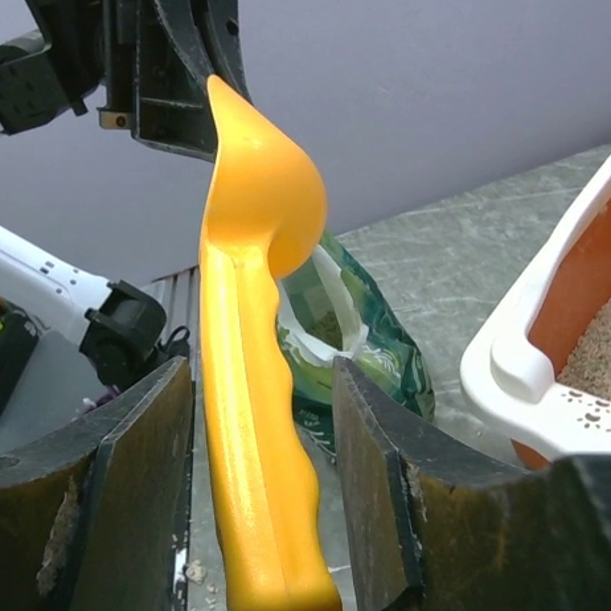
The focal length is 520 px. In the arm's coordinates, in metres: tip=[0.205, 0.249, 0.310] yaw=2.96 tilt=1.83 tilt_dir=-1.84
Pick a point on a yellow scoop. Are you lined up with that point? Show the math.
Yellow scoop: at (266, 201)
Spot straight below the gripper: (259, 369)
Gap right in the picture ≈ 0.010 m
Gap up in the picture ≈ 0.050 m
Picture right, in the arm's axes = (cos(yaw), sin(yaw)) = (cos(2.96), sin(2.96)) = (-0.984, 0.181)
Picture up, in the arm's axes = (-sin(yaw), cos(yaw)) = (-0.181, -0.984)
Move = gap right × picture right + gap up × picture up = 0.010 × (-0.984, 0.181) + 0.050 × (-0.181, -0.984) = (-0.019, -0.047) m
Target = tip + move = (0.205, 0.249) + (-0.019, -0.047) = (0.186, 0.202) m
Distance to move = √((-0.019)² + (-0.047)²) = 0.051 m
Lined up (within 0.02 m)? 0.051 ≥ 0.02, so no
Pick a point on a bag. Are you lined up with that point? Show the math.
Bag: at (335, 315)
Spot straight below the gripper: (259, 369)
Gap right in the picture ≈ 0.009 m
Gap up in the picture ≈ 0.159 m
Picture right, in the arm's axes = (cos(yaw), sin(yaw)) = (cos(2.96), sin(2.96)) = (-0.984, 0.181)
Picture up, in the arm's axes = (-sin(yaw), cos(yaw)) = (-0.181, -0.984)
Move = gap right × picture right + gap up × picture up = 0.009 × (-0.984, 0.181) + 0.159 × (-0.181, -0.984) = (-0.038, -0.155) m
Target = tip + move = (0.205, 0.249) + (-0.038, -0.155) = (0.167, 0.094) m
Distance to move = √((-0.038)² + (-0.155)²) = 0.160 m
Lined up (within 0.02 m)? 0.160 ≥ 0.02, so no
